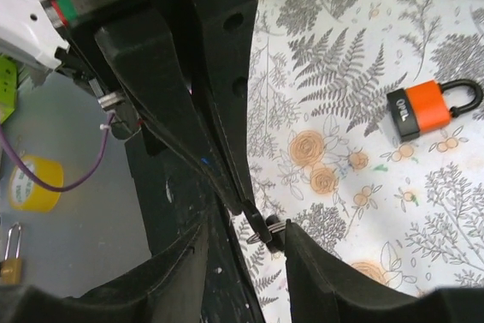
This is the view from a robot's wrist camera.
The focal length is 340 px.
> If the orange padlock at pixel (418, 109) were pushed to the right in the image, would it end up nearer the photo's centre?
no
> After rotating the image 180 degrees, does the brass padlock at pixel (12, 266) appear to the left of the orange padlock at pixel (418, 109)?
no
> With a depth crop keeping only points farther than some threshold, which of the orange padlock at pixel (418, 109) or the brass padlock at pixel (12, 266) could be kept while the other is removed?
the brass padlock
> Starting at the camera, which would the arm touch after the longer straight move, the orange padlock at pixel (418, 109) or the brass padlock at pixel (12, 266)?
the brass padlock
